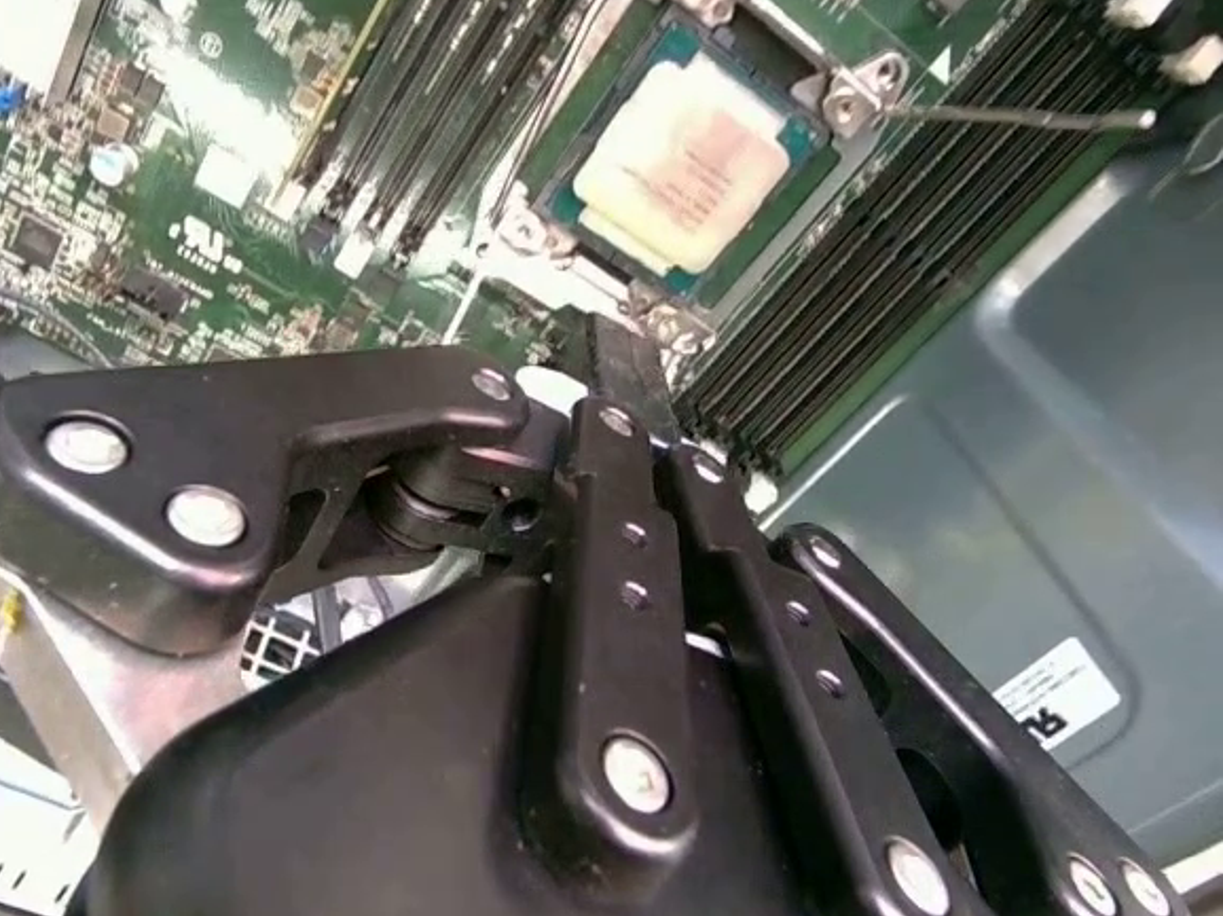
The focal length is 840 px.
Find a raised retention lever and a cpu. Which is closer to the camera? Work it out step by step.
Raised retention lever: at (1012, 117), depth: about 16.3 cm
Cpu: at (695, 161), depth: about 20.6 cm
Compare the depths: 16.3 < 20.6
Answer: raised retention lever
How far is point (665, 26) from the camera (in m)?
0.193
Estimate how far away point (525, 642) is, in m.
0.080
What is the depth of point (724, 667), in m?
0.092
